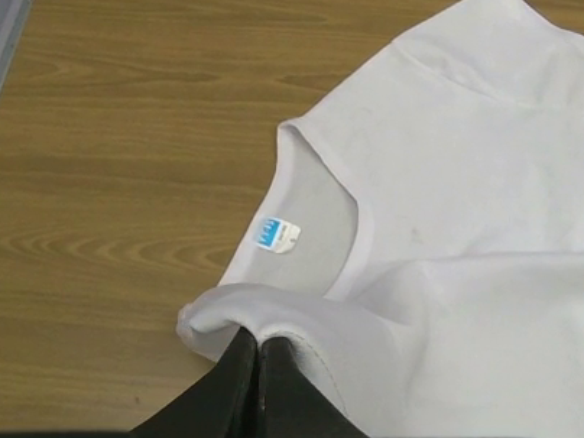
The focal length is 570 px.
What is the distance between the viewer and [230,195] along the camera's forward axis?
0.44 m

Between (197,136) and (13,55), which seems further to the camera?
(13,55)

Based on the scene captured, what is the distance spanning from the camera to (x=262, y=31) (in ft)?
1.69

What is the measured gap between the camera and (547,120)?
0.48 m

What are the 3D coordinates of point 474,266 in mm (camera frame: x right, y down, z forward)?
(135, 36, 417)

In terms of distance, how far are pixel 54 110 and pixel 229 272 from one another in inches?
8.05

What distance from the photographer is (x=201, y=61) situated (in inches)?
19.50

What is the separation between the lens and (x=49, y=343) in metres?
0.38

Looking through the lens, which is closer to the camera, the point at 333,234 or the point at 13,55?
the point at 333,234

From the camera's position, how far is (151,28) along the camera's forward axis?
511mm

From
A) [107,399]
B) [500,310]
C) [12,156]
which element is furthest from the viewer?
[12,156]

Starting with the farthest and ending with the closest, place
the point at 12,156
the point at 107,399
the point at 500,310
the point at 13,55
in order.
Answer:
the point at 13,55, the point at 12,156, the point at 500,310, the point at 107,399

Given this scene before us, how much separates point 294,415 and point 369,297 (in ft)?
1.06

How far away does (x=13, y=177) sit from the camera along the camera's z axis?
437 millimetres

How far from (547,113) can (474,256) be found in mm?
155

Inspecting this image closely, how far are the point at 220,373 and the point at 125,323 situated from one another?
305mm

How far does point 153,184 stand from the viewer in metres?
0.44

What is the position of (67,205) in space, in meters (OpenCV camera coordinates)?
(-0.170, -0.010, 0.427)

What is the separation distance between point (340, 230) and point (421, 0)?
0.826 ft

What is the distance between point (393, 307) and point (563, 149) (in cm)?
20.3

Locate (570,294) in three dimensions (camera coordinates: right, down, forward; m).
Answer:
(0.203, 0.055, 0.411)

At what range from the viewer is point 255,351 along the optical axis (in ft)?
0.39

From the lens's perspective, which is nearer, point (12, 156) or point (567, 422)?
point (567, 422)
